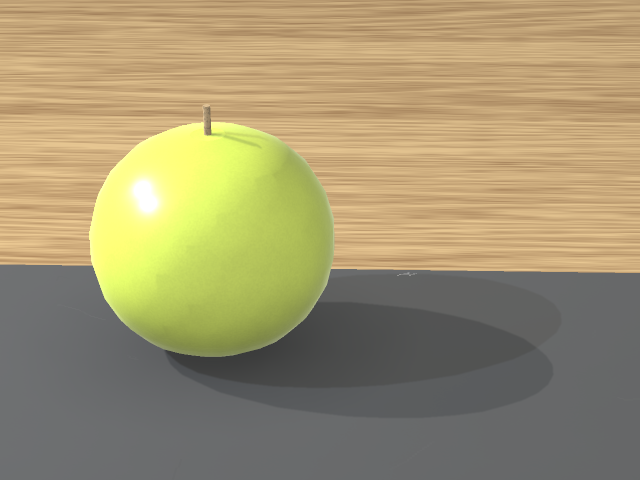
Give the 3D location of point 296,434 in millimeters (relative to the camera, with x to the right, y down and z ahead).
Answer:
(-7, 62, 890)

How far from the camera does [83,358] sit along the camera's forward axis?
0.945 m

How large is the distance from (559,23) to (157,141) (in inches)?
110.45

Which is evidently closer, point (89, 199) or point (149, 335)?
point (149, 335)

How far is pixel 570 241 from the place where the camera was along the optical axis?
303.7 centimetres

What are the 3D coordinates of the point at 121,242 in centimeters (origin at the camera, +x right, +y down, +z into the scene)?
(-6.5, 0.1, 91.1)

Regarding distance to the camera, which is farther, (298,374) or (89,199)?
(89,199)

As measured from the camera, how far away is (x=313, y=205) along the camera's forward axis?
92.0cm

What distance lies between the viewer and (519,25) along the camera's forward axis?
369.2 centimetres

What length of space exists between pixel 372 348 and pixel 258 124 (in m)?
2.448

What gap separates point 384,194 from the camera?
124.94 inches

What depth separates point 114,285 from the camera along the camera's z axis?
91.8 centimetres

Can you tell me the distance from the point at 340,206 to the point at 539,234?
236mm

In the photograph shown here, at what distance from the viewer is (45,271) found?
101.3 cm

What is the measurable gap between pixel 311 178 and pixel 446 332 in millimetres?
75

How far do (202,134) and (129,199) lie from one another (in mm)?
35

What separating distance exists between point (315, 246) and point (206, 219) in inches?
1.60

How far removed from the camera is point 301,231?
2.992 feet

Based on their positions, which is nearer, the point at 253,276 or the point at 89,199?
the point at 253,276

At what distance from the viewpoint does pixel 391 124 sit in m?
3.374

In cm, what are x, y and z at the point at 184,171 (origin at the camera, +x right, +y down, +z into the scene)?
(-4.4, -2.2, 90.8)
